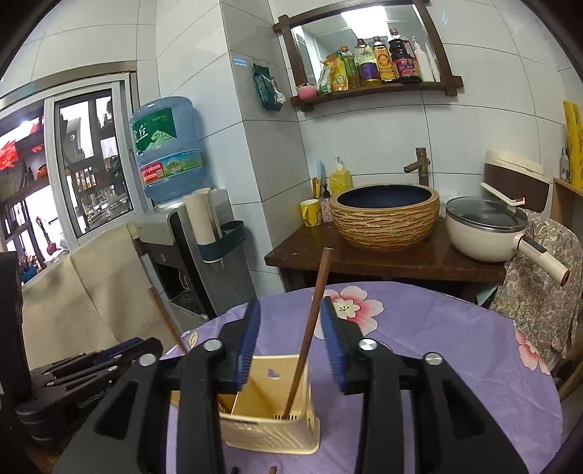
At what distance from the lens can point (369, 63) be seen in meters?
0.617

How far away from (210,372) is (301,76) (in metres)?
1.131

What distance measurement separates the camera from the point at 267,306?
0.503 m

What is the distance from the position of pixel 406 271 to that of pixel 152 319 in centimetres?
105.0

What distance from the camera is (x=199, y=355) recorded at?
71 mm

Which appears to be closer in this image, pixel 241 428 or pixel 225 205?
pixel 241 428

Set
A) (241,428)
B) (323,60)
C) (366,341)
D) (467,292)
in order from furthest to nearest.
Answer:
(323,60) > (467,292) > (241,428) > (366,341)

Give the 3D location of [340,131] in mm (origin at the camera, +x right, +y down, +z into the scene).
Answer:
(222, -514, 899)

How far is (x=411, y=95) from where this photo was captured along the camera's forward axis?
0.669 meters

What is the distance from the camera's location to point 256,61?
2.203ft

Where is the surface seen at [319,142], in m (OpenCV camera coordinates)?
(0.134, -0.484, 0.971)

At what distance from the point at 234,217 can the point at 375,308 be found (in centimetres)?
64.9

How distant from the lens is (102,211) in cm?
72.1

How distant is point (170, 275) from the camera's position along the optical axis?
89.4 centimetres

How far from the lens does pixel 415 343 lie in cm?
32.1

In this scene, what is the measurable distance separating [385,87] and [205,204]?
792 mm

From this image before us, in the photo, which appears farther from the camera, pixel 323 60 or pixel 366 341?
pixel 323 60
